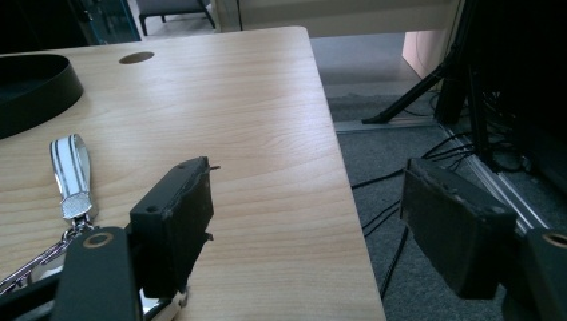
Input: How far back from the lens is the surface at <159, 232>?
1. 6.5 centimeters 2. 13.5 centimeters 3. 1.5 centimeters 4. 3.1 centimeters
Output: 1. 6.5 centimeters
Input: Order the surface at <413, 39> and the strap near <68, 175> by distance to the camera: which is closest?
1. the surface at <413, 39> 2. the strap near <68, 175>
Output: 2. the strap near <68, 175>
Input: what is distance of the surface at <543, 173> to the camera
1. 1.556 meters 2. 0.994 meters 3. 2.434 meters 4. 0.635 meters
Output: 2. 0.994 meters
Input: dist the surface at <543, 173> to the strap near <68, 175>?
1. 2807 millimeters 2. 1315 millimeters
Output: 2. 1315 millimeters
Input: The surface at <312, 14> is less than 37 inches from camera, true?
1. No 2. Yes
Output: 1. No
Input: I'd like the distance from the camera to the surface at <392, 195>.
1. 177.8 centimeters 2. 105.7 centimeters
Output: 2. 105.7 centimeters
